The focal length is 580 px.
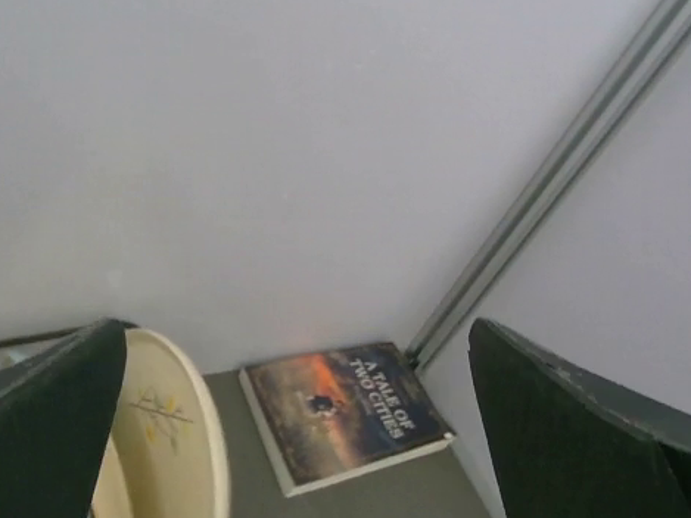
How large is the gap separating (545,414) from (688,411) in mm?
511

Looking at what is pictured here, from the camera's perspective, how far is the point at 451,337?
764 millimetres

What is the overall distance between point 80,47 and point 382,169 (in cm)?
27.0

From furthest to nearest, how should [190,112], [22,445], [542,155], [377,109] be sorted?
[542,155] > [377,109] > [190,112] > [22,445]

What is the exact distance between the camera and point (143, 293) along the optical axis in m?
0.50

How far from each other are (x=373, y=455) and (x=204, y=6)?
46.8 centimetres

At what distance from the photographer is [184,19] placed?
0.34 m

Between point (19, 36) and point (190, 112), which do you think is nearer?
point (19, 36)

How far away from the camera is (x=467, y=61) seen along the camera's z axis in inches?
18.12

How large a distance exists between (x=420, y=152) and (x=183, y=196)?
21.3cm

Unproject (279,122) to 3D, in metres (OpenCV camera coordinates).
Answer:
(-0.049, -0.101, 0.423)

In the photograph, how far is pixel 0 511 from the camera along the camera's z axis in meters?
0.08

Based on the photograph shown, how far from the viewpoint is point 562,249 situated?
2.038 feet

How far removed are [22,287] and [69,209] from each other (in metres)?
0.09

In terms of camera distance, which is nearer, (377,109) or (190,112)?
(190,112)

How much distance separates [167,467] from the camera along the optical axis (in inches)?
15.21

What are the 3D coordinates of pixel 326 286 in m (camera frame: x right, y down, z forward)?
(-0.021, 0.028, 0.609)

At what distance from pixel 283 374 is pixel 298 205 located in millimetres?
235

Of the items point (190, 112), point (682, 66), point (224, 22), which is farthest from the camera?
point (682, 66)

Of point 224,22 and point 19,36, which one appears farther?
point 224,22

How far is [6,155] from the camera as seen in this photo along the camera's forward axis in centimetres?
34.8

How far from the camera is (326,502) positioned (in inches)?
22.75

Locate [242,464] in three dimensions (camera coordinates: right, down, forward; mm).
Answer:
(-103, 205, 572)
